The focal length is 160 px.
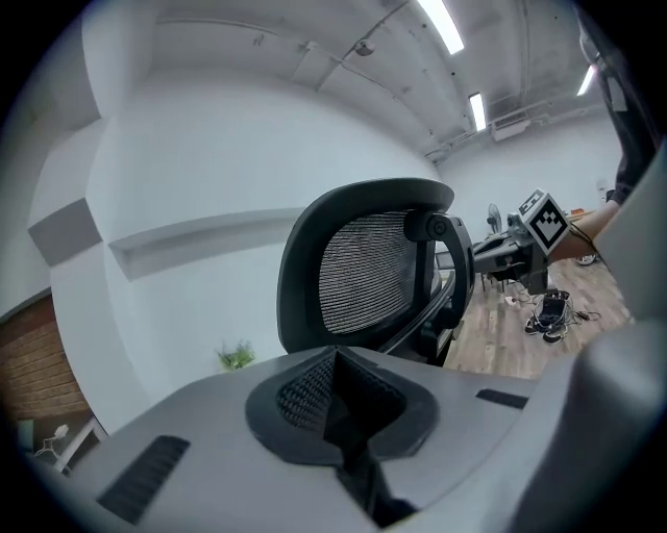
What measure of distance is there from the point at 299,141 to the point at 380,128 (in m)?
1.802

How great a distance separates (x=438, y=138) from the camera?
2.653 meters

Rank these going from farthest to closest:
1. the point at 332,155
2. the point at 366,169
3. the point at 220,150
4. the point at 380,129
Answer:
1. the point at 380,129
2. the point at 366,169
3. the point at 332,155
4. the point at 220,150

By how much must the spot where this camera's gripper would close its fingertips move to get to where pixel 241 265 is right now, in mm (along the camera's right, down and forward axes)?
(-530, -57, 699)

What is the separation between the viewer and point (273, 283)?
905 mm

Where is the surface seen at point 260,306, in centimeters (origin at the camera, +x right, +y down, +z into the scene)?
(-42.4, 22.9, 83.5)

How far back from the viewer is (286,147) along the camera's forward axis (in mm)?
916

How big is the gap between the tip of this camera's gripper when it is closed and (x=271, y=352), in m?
0.921

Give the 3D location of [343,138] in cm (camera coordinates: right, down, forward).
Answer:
(9.0, -127.2, 130.8)

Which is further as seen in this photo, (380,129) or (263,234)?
(380,129)

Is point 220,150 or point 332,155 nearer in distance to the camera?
point 220,150

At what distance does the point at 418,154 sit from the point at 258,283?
12.963ft

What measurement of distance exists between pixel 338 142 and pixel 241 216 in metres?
1.166

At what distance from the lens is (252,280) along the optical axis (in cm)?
83.5

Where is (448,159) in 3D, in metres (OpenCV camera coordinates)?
(3.227, -3.028, 3.346)

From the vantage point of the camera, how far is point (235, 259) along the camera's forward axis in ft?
2.594

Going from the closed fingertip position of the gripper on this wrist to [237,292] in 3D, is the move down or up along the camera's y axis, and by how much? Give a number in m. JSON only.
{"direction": "down", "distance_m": 0.086}

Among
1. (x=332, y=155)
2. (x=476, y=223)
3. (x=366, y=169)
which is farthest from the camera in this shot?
(x=476, y=223)

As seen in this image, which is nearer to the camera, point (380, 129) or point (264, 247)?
point (264, 247)

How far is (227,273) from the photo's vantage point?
29.84 inches

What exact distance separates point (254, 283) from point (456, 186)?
5184 mm

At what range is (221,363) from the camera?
0.645m

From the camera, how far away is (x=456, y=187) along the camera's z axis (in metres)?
3.433

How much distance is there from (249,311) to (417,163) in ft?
11.574

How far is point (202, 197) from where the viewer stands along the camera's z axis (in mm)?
599

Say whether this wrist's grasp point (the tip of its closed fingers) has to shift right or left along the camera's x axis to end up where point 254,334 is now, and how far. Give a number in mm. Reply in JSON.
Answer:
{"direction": "left", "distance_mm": 454}

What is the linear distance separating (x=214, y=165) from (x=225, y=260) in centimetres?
53.5
